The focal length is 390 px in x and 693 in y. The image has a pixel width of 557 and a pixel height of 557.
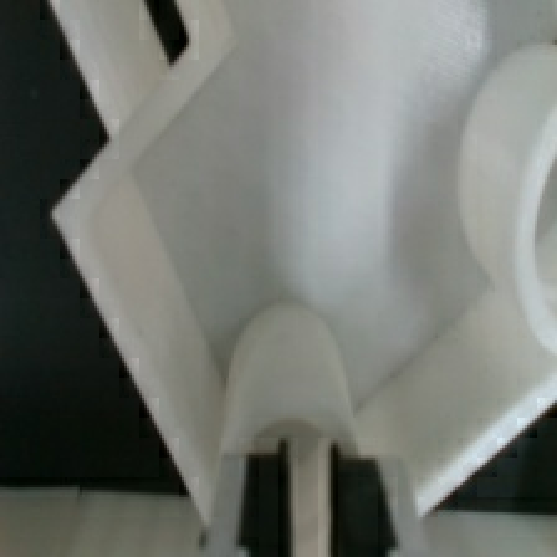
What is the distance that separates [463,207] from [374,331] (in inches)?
1.13

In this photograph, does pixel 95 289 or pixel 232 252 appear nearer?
pixel 95 289

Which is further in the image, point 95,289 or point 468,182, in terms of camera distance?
point 468,182

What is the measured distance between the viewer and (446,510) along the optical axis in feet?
0.40

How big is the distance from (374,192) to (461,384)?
39 mm

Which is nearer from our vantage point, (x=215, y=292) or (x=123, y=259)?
(x=123, y=259)

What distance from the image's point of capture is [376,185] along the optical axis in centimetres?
9.9

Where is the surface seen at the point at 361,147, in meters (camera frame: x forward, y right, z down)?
(0.097, 0.020, -0.018)

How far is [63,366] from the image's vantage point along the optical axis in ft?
0.36

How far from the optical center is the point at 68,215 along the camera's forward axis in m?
0.07

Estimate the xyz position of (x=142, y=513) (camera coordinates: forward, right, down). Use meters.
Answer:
(0.116, -0.041, 0.040)

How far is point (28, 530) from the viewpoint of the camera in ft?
0.36

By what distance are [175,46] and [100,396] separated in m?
0.06

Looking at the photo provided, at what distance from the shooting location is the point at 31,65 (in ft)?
0.30

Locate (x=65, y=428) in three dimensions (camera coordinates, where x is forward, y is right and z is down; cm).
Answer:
(11.3, -6.2, 2.5)

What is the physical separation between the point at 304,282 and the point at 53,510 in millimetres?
82

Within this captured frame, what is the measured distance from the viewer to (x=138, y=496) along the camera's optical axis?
0.389ft

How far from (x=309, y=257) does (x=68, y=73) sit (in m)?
0.06

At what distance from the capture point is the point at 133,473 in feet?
0.38

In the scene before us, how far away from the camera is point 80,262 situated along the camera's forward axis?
75 mm
